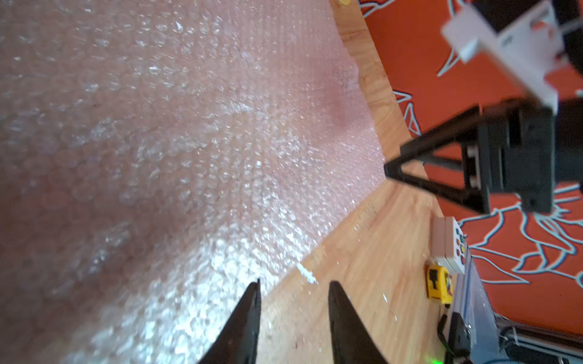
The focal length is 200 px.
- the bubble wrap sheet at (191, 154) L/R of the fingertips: Left
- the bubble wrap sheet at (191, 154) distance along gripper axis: 7.6 cm
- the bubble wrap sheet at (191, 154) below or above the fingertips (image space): Above
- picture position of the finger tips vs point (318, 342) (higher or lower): Higher
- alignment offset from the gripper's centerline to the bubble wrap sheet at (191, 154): 7.4 cm left and 3.5 cm up
